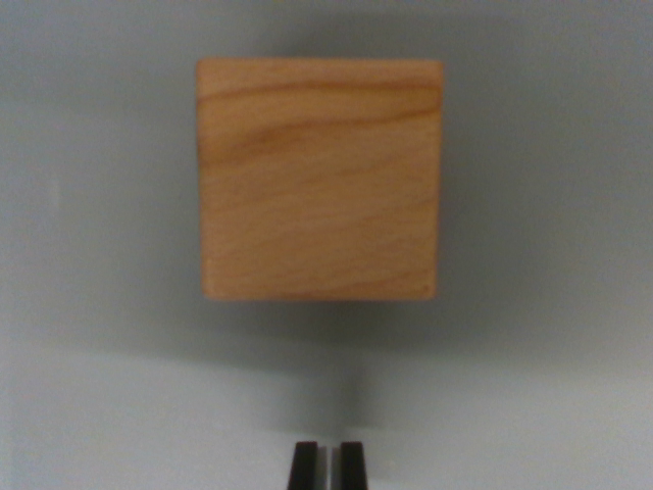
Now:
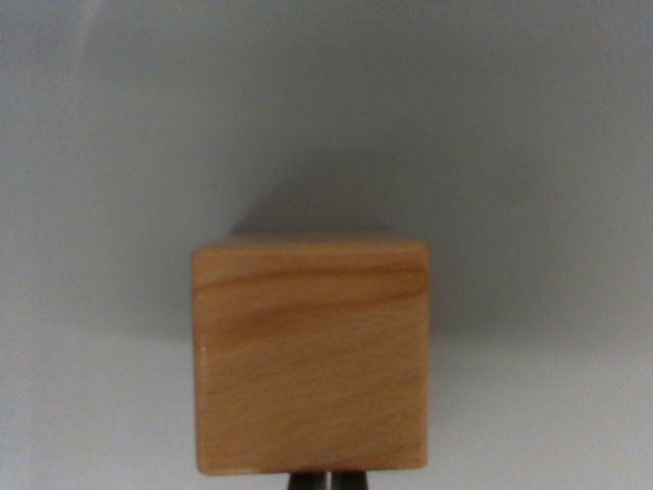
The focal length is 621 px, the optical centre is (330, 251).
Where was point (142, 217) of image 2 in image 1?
out of view
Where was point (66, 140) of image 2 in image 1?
out of view
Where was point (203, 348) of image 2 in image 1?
moved
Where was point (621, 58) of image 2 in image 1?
out of view
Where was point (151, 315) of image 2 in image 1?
out of view
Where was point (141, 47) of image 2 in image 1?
out of view
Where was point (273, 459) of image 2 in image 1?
moved
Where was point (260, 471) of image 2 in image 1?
moved
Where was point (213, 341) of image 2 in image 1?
moved
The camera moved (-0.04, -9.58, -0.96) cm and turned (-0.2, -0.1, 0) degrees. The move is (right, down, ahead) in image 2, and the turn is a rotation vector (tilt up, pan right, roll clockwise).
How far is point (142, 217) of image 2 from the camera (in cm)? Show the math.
Same point in image 1: out of view, so can't triangulate
Estimated depth: about 15.4 cm
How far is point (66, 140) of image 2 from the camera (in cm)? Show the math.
Same point in image 1: out of view, so can't triangulate
Estimated depth: about 15.2 cm
